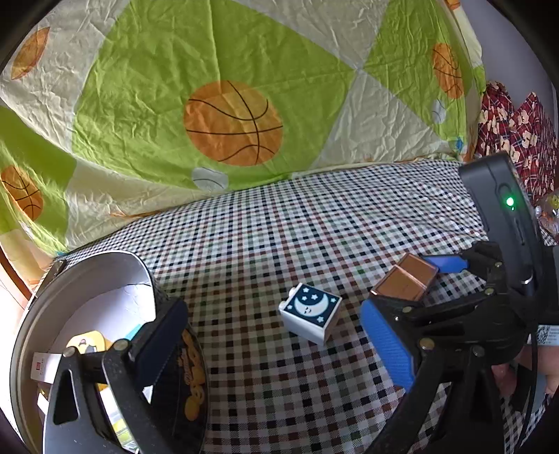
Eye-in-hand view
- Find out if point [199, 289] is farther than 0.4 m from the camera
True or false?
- false
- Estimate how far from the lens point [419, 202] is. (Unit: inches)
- approx. 11.5 in
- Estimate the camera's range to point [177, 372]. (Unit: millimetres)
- approx. 103 mm
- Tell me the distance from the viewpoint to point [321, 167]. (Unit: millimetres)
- approx. 397 mm
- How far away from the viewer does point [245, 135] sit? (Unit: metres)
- approx. 0.317 m
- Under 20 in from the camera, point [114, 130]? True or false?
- true
